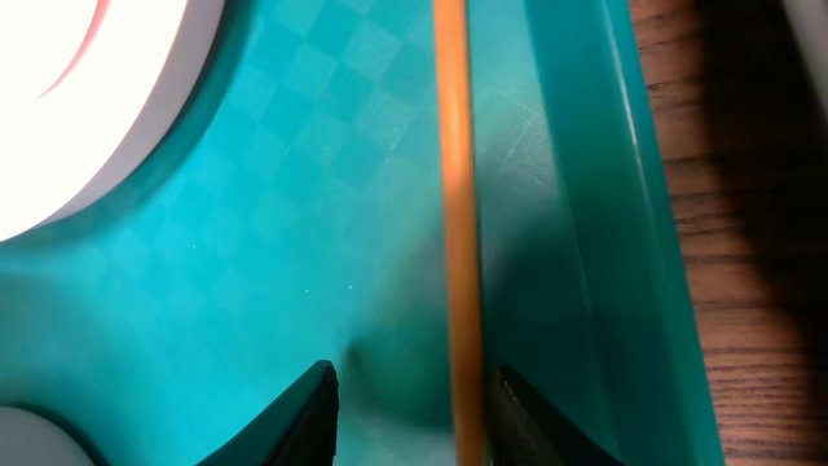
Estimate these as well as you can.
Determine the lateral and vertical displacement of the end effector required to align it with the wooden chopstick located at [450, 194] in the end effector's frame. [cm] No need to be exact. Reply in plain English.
To center the wooden chopstick located at [450, 194] on the tool axis, the gripper moves 1cm to the right and 4cm up.
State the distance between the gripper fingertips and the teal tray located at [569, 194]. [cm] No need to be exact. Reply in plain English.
The gap from the gripper tips to the teal tray located at [569, 194] is around 6cm.
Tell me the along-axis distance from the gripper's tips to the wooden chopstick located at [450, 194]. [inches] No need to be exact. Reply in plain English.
The forward distance from the fingertips along the approach axis to the wooden chopstick located at [450, 194] is 1in.
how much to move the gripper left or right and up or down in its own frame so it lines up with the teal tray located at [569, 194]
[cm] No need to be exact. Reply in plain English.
To line the gripper up with the teal tray located at [569, 194] in its own frame, it should move 4cm to the right and 4cm up.
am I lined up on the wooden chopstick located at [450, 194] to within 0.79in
no
